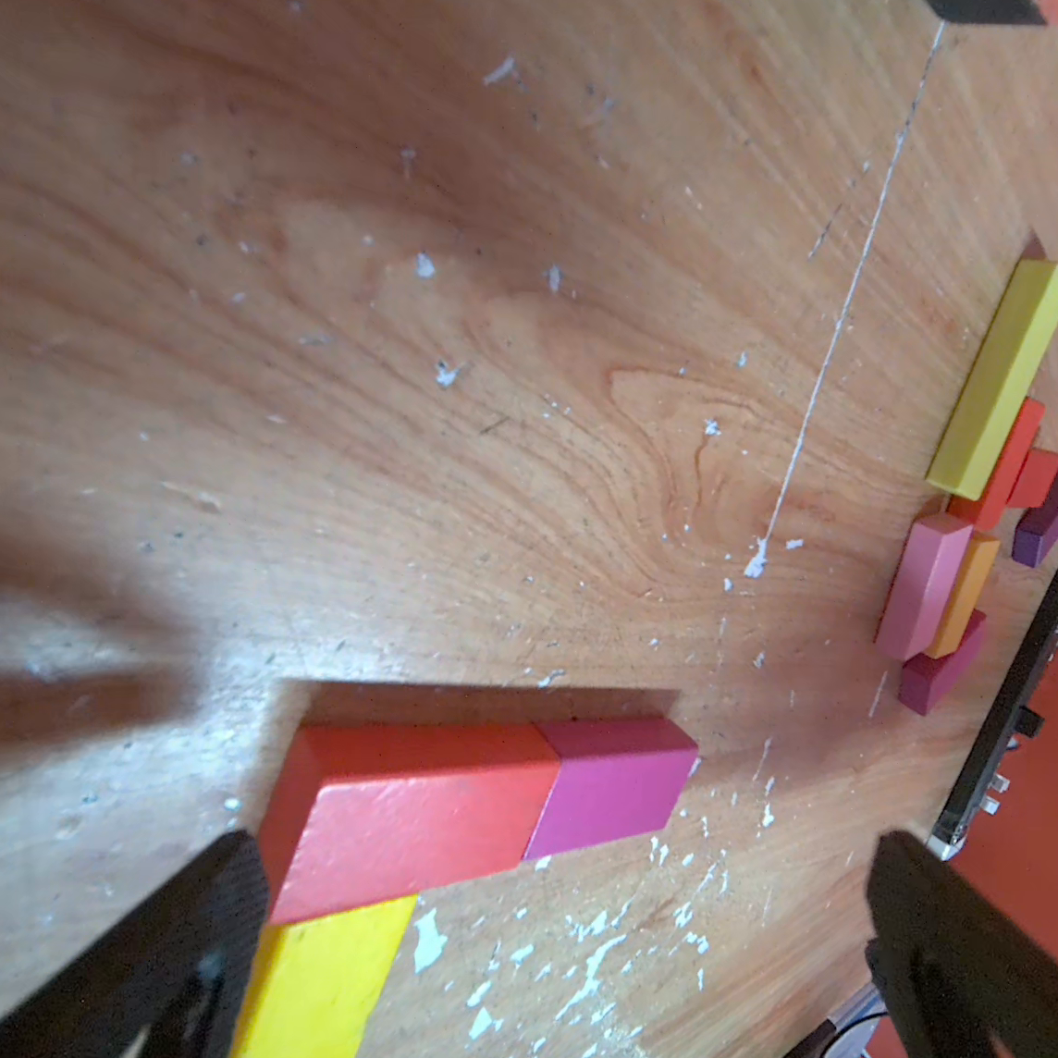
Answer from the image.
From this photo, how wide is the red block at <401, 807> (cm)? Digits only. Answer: 3.4
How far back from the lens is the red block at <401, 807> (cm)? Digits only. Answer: 12.2
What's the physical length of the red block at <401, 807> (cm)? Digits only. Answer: 6.1
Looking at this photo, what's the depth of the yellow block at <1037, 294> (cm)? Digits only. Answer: 24.2
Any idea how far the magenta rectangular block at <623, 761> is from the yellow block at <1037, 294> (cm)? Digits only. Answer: 23.3
